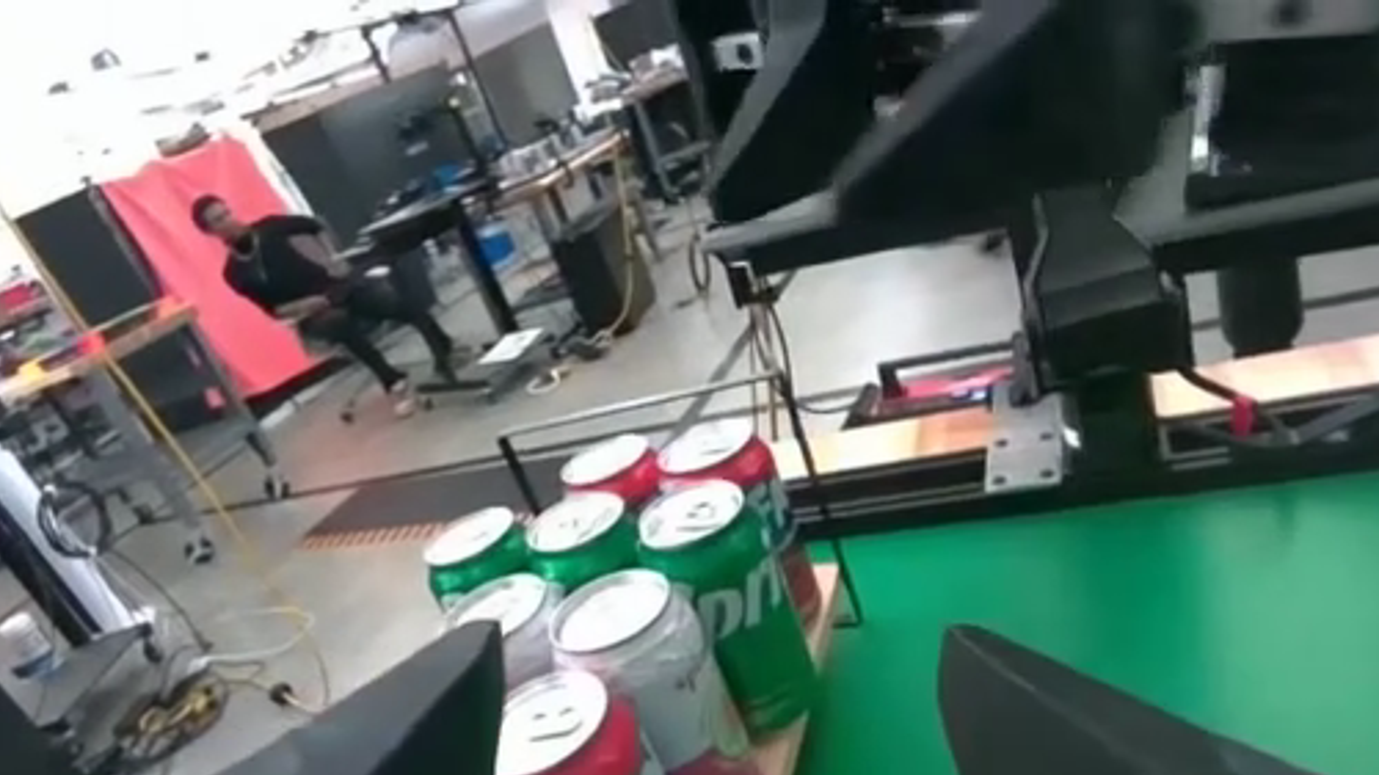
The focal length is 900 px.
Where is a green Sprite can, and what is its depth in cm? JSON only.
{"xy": [583, 536], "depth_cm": 44.3}
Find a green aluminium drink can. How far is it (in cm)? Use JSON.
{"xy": [704, 547], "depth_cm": 40.1}
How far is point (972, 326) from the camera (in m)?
2.974
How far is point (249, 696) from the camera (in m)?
2.664
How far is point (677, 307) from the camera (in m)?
4.514
